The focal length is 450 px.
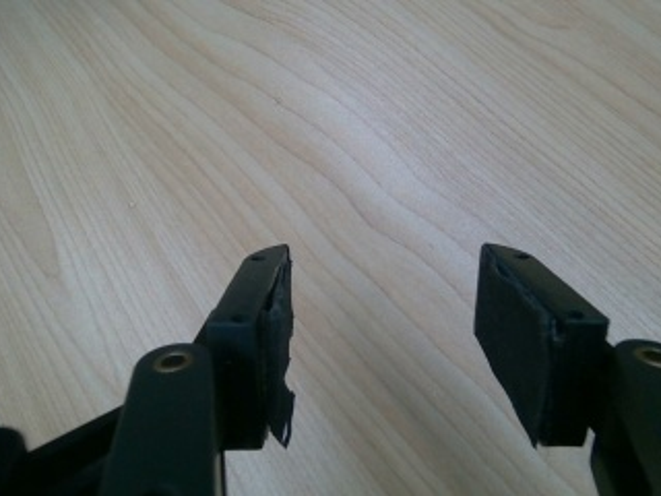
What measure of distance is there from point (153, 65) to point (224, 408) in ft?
0.61

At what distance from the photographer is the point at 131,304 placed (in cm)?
16.9

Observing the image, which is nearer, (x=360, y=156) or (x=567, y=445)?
(x=567, y=445)

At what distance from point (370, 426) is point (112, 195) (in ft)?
0.45

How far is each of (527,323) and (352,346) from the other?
87 millimetres

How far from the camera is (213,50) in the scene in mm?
208

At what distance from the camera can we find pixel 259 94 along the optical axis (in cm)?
19.7

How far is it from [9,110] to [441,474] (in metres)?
0.23

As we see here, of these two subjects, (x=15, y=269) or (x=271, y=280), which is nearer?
(x=271, y=280)

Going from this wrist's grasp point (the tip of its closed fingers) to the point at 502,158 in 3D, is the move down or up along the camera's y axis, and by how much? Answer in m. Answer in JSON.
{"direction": "up", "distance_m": 0.042}

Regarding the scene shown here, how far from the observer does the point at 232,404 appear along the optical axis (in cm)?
7.3

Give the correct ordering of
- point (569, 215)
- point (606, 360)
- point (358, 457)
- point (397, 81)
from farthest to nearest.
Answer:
point (397, 81) > point (569, 215) > point (358, 457) > point (606, 360)

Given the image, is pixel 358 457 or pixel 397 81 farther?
pixel 397 81

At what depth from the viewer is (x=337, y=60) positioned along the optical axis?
0.20 m

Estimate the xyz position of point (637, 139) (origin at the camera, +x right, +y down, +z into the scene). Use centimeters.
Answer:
(12.2, -4.3, 17.2)

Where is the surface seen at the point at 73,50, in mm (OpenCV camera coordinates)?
(-122, -94, 217)

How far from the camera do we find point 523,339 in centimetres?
7.7

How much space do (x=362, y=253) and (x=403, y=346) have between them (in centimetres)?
3.7

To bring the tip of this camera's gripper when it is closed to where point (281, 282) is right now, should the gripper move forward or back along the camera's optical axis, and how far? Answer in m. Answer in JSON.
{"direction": "back", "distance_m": 0.021}

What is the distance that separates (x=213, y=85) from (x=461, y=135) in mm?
110

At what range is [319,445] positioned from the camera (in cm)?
14.6

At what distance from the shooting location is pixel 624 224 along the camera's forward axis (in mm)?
161

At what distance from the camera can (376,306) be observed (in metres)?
0.16

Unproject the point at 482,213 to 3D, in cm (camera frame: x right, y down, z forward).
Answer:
(5.8, -1.3, 16.8)

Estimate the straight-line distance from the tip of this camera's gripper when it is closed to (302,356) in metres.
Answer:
0.06

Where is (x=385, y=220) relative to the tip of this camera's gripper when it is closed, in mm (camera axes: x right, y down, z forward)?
(8, -17, 59)

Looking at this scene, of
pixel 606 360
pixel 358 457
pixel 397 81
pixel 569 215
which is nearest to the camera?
pixel 606 360
